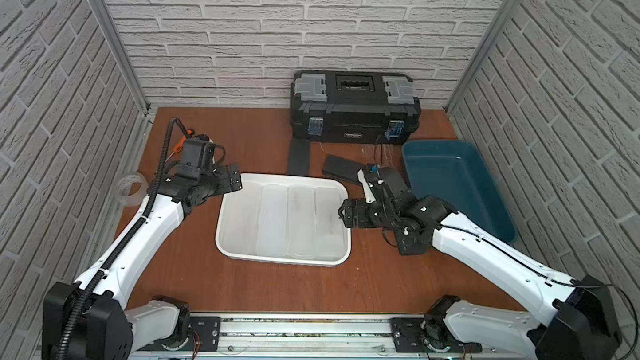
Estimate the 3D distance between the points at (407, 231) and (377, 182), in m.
0.105
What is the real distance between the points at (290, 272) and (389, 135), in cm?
52.4
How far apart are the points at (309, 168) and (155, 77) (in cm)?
65.2
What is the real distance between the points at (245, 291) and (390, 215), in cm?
42.9
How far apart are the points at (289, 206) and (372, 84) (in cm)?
48.4
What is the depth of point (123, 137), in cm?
113.3
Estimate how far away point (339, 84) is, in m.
1.056
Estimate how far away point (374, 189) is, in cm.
64.7
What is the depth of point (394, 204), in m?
0.615
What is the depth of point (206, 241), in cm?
90.1
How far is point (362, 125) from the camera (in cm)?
103.3
